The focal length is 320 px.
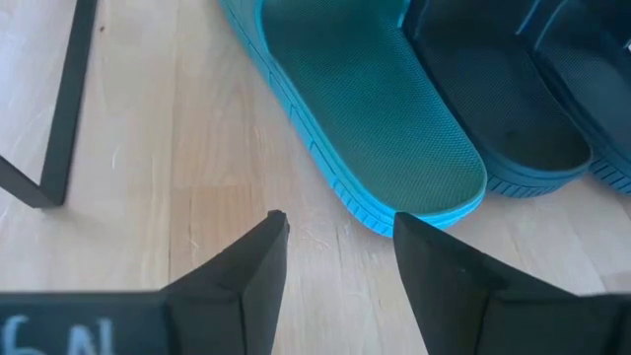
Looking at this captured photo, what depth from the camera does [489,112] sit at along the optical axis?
0.625 ft

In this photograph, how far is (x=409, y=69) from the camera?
0.196 meters

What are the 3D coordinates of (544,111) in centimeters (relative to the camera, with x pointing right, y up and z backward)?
(14.3, 4.1, -19.8)

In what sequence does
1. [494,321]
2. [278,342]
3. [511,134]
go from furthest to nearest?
1. [511,134]
2. [278,342]
3. [494,321]

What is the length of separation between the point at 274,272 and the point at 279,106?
0.471 feet

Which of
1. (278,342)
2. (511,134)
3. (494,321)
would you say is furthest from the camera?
(511,134)

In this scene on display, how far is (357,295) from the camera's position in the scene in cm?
16.3

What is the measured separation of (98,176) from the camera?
0.551 ft

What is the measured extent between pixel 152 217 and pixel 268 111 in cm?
9.2

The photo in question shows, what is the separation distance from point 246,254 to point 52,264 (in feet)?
0.428

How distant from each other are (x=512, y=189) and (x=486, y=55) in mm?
99

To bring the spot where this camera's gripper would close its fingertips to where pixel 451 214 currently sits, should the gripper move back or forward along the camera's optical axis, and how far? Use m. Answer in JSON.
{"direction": "forward", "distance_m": 0.040}

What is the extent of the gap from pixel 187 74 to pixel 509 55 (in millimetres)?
220

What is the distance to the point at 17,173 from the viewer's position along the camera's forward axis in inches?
5.19

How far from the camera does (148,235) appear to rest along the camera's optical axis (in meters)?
0.159

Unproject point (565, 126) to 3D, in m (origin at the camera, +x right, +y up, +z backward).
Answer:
(0.152, 0.031, -0.193)

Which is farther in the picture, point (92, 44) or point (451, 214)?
point (92, 44)

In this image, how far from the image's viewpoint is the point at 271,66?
0.607ft

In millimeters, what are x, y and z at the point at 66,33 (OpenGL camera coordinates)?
(-162, 95, -207)

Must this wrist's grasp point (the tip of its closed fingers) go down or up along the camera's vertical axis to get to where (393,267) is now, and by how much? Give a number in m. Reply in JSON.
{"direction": "down", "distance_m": 0.030}

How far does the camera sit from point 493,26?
23.0 centimetres

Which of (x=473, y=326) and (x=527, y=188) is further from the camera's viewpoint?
(x=527, y=188)

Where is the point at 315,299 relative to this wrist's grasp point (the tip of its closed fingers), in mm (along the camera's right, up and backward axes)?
(-11, -41, -49)

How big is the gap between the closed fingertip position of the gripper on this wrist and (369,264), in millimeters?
70

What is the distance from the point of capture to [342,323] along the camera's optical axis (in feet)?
0.509
